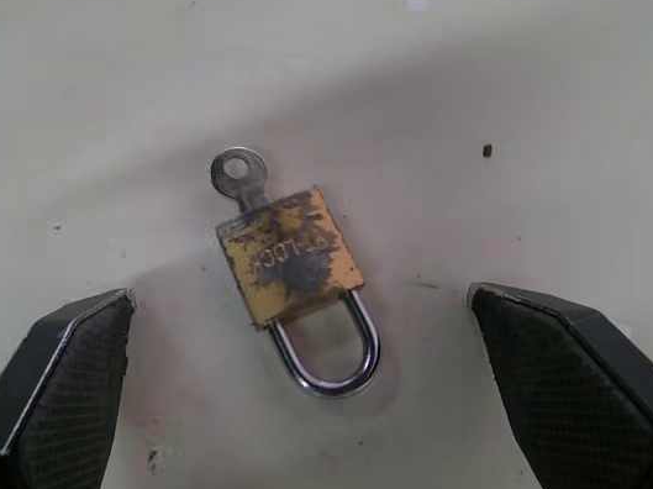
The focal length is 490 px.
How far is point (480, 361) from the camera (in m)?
0.100
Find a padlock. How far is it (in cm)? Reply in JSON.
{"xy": [290, 259], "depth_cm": 10.0}
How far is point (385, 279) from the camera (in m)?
0.106
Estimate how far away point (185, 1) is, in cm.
13.4
